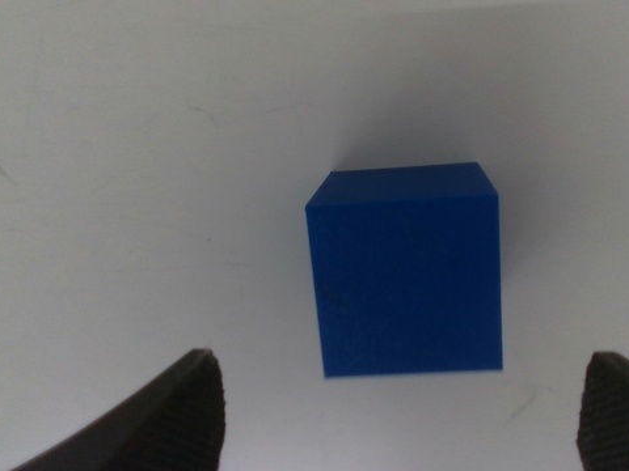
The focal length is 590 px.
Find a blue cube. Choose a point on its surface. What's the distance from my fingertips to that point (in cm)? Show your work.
Where the fingertips would meet: pixel (398, 398), depth ≈ 11.9 cm
Blue cube: pixel (401, 221), depth ≈ 14.7 cm
Forward = object depth − fingertip depth = 14.7 − 11.9 = 2.8 cm
Right of the fingertips ≈ 0.3 cm
Down from the fingertips ≈ -3.6 cm
Distance = √(forward² + right² + down²) = √(2.8² + 0.3² + (-3.6)²) = 4.6 cm
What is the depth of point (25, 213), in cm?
20.2
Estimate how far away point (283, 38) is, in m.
0.184
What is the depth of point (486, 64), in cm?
18.3
